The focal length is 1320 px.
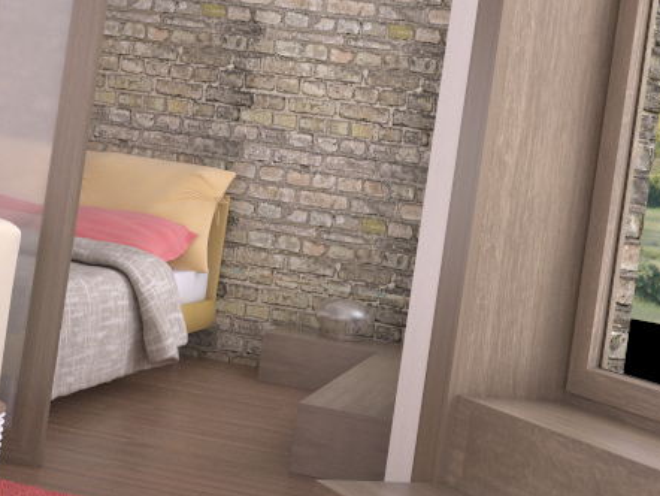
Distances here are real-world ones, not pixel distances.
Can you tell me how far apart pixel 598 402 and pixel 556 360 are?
0.17m

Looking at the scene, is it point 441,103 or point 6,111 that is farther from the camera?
point 6,111

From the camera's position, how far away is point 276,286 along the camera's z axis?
686 centimetres

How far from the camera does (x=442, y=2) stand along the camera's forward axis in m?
6.67

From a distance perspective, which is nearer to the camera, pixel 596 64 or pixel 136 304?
pixel 596 64

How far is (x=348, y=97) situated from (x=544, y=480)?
3.76 metres

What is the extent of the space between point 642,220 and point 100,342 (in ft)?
7.70

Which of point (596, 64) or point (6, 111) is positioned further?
point (6, 111)

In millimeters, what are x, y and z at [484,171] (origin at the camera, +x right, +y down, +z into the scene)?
(415, -208, 3581)

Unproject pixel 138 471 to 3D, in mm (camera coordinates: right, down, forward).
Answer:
(-613, 710, 4250)

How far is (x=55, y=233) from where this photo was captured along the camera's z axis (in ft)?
13.4

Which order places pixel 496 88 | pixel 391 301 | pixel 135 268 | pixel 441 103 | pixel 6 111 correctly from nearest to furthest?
1. pixel 496 88
2. pixel 441 103
3. pixel 6 111
4. pixel 135 268
5. pixel 391 301

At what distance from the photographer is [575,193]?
374 cm

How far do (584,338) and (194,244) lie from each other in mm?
3188

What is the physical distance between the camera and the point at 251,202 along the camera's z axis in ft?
22.6

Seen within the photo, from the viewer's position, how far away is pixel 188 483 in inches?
165

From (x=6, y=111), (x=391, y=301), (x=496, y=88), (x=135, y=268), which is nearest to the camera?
(x=496, y=88)

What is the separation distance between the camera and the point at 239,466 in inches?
179

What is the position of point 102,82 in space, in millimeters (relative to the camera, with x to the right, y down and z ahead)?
(-1222, -884, 7020)

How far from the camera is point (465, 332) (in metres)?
3.61

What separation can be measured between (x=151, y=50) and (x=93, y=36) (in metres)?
2.96

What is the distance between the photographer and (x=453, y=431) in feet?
11.9

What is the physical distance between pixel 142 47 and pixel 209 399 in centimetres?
217
